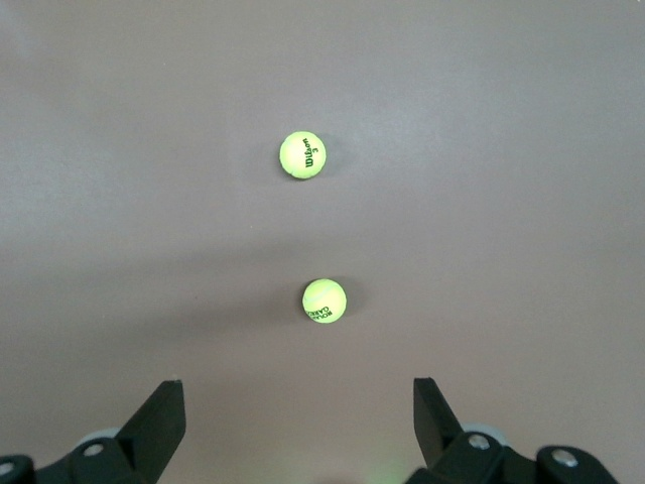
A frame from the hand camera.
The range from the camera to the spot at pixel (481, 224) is 24.9 in.
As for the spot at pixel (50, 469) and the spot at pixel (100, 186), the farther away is the spot at pixel (100, 186).
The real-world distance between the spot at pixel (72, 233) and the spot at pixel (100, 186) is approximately 3.6 in.
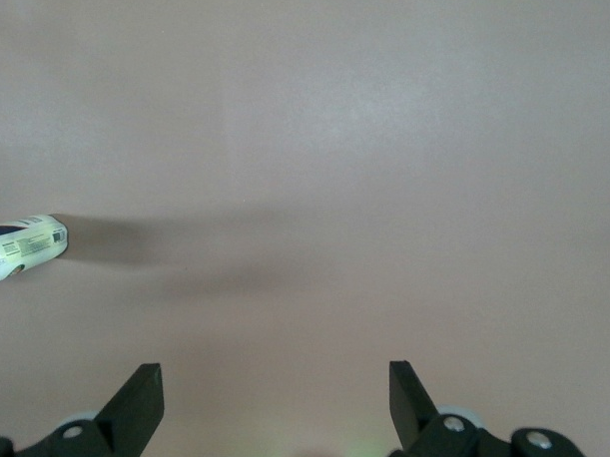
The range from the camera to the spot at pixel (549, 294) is 25.6 in.
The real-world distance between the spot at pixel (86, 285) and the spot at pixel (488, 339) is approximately 27.3 in.
